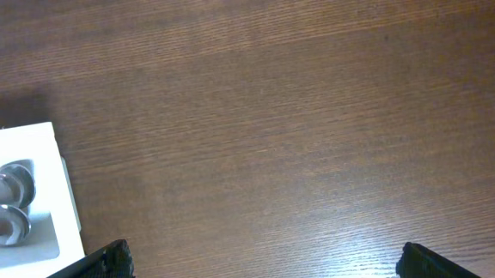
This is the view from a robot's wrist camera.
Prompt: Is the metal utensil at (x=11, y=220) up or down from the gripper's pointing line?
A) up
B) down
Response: B)

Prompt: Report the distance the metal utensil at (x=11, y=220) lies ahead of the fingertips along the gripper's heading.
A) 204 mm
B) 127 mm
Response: B)

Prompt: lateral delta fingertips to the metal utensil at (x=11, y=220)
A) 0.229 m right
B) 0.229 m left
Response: B)

